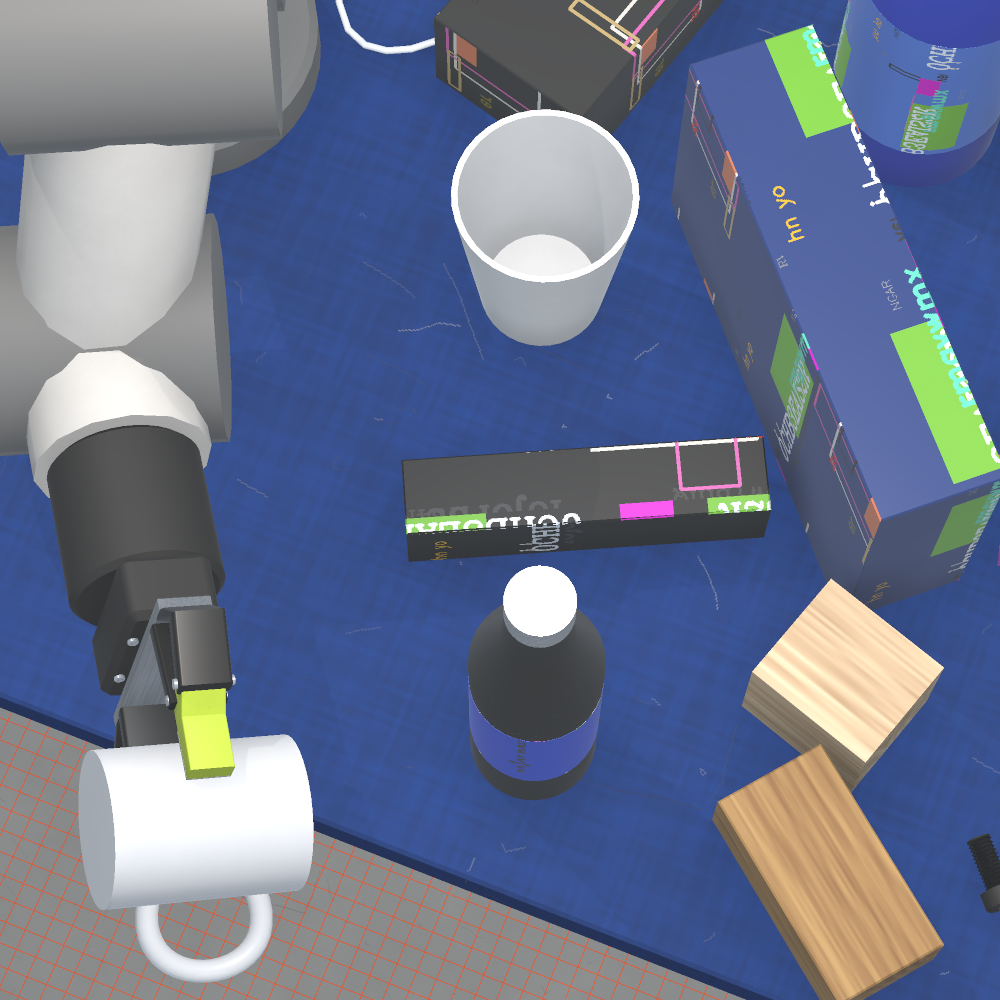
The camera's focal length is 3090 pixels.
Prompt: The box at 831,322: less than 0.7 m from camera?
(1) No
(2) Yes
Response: 1

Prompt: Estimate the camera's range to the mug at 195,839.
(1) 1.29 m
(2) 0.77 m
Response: 1

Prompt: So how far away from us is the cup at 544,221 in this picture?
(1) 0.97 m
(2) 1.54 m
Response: 2

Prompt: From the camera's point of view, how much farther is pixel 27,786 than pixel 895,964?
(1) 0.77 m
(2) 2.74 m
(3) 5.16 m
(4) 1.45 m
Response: 1

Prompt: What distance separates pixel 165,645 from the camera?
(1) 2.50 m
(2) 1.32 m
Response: 2

